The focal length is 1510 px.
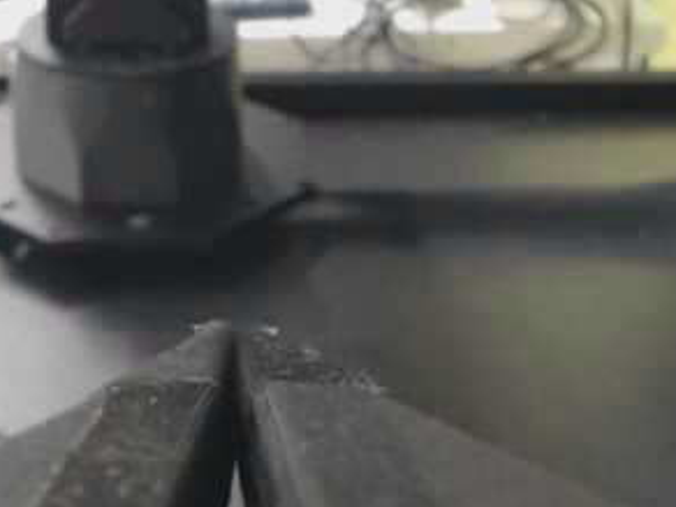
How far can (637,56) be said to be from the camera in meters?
1.064

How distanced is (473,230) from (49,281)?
0.201 m

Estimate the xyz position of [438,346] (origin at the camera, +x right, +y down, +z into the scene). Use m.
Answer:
(0.041, 0.038, 0.621)

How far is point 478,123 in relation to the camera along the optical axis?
32.36 inches

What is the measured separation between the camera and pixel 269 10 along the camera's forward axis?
3.428ft

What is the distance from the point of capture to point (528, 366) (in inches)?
24.09

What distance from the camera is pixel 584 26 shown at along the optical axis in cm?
107.4

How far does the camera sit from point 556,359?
0.619 metres

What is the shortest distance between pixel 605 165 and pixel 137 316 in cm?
28.2

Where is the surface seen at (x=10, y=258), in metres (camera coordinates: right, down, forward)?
(-0.146, 0.002, 0.662)

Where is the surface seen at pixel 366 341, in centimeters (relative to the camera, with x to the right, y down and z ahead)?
(1.2, 3.6, 62.1)

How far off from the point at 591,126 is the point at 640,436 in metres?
0.289

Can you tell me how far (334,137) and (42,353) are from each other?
251 mm

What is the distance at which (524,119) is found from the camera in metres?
0.832

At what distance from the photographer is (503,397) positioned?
0.592 metres

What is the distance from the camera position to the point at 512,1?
110.8 cm
